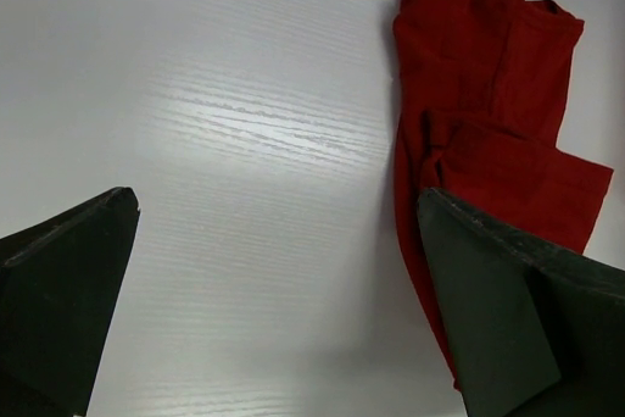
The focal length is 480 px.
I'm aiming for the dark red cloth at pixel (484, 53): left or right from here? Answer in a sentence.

Relative to the gripper, the dark red cloth at pixel (484, 53) is on the right.

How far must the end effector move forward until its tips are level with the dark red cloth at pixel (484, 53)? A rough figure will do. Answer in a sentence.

Ignoring sideways offset, the dark red cloth at pixel (484, 53) is ahead of the fingertips along the tool axis by 0.23 m.

